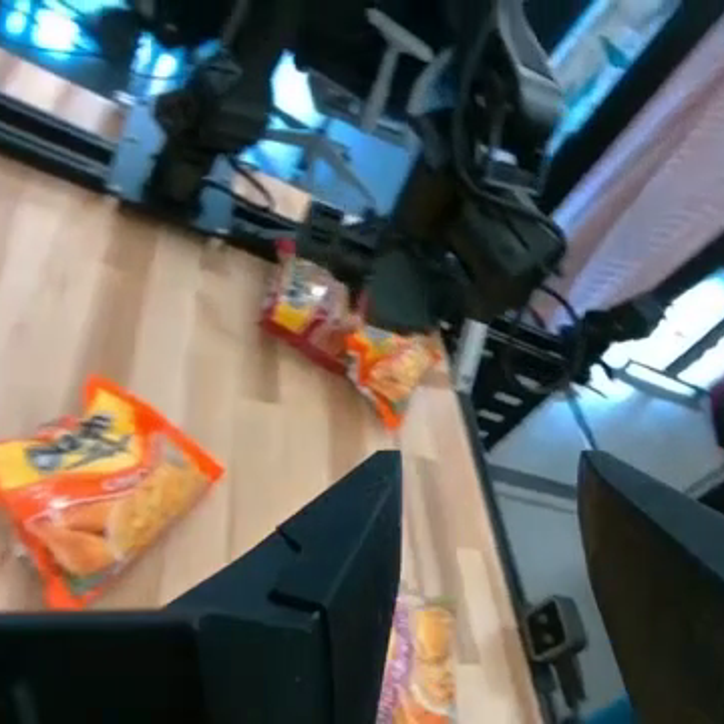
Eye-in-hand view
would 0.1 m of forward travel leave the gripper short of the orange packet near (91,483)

Yes

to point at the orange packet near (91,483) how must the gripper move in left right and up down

Left 0.224 m, then down 0.151 m

